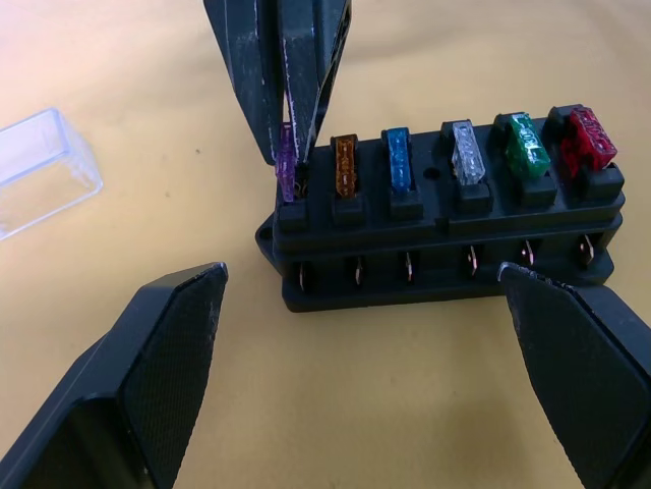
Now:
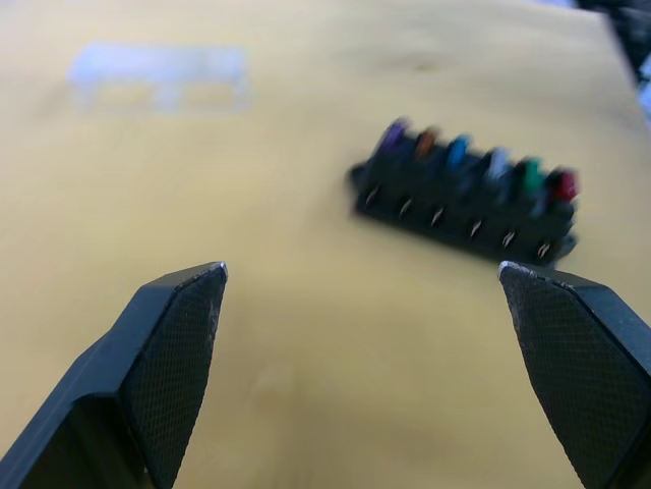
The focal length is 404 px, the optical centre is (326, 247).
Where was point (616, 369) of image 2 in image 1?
on the gripper
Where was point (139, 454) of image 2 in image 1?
on the gripper
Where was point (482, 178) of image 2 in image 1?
moved
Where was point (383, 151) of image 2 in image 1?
moved
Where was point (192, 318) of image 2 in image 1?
on the gripper
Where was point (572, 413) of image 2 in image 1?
on the gripper
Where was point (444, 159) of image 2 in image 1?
moved
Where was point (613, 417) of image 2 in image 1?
on the gripper
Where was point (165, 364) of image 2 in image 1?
on the gripper
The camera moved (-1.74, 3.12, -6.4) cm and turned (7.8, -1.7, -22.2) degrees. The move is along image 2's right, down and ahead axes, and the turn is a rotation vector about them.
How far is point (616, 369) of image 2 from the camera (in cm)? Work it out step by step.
Same point in image 1: it moves with the camera, so can't triangulate
Depth ≈ 6.1 cm
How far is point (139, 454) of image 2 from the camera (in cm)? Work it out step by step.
Same point in image 1: it moves with the camera, so can't triangulate
Depth ≈ 6.1 cm
